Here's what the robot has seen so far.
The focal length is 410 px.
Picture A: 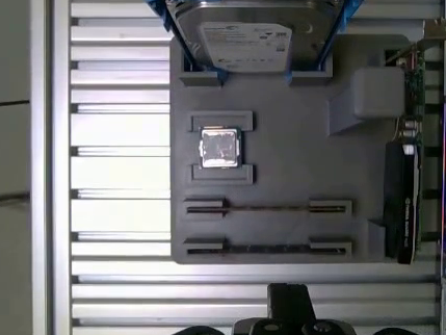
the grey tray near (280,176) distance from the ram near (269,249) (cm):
6.5
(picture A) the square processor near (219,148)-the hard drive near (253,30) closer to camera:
hard drive
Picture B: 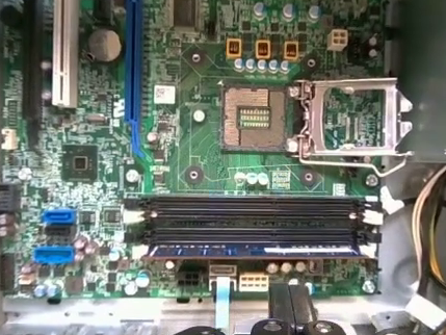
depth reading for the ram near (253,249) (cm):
25.6
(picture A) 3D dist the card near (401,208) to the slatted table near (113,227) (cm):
25.0
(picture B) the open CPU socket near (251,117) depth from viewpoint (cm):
26.8
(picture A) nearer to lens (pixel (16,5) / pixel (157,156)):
pixel (157,156)
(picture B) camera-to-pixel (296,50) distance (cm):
26.1
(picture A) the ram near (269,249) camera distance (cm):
36.2
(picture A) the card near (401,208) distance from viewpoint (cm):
28.9
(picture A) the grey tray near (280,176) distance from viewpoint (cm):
36.3
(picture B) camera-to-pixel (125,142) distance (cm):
27.0
